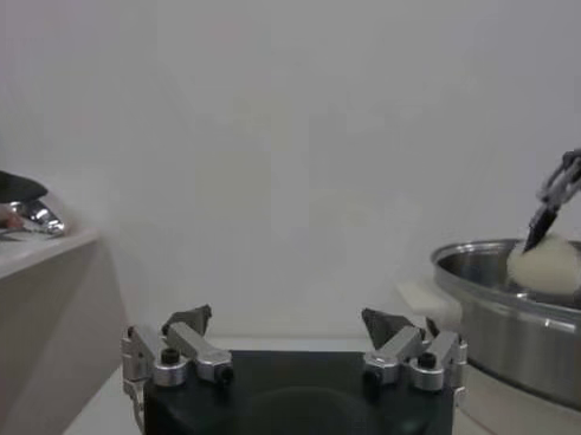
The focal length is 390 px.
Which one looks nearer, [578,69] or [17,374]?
[578,69]

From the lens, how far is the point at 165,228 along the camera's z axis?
0.695 m

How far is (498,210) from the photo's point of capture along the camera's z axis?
0.668m

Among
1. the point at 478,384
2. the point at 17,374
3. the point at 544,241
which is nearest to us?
the point at 478,384

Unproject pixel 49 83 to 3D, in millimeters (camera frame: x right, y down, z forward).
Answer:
(-422, -234, 656)

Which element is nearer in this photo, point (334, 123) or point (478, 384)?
point (478, 384)

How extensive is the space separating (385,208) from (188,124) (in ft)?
1.202

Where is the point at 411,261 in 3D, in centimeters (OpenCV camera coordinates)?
(21.0, 7.8, 69.0)

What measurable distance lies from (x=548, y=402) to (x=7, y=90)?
2.832 ft

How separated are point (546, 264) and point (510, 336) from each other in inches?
5.49

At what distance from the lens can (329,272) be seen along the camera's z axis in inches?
27.50

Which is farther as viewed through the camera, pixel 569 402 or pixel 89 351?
pixel 89 351

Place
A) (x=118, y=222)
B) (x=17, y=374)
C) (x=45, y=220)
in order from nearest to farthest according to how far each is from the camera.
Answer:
(x=45, y=220) → (x=118, y=222) → (x=17, y=374)

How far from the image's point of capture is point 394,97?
64.2 centimetres

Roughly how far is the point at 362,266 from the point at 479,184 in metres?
0.238

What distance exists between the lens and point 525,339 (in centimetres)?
30.2

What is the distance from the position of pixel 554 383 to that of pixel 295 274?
17.70 inches

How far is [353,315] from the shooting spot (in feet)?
2.334

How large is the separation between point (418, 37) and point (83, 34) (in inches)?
21.82

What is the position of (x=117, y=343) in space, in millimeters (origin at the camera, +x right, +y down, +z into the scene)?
(-337, 245, 740)

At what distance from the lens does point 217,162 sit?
671 millimetres

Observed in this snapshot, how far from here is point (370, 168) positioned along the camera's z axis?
2.177 feet

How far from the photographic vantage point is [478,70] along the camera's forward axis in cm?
63.1
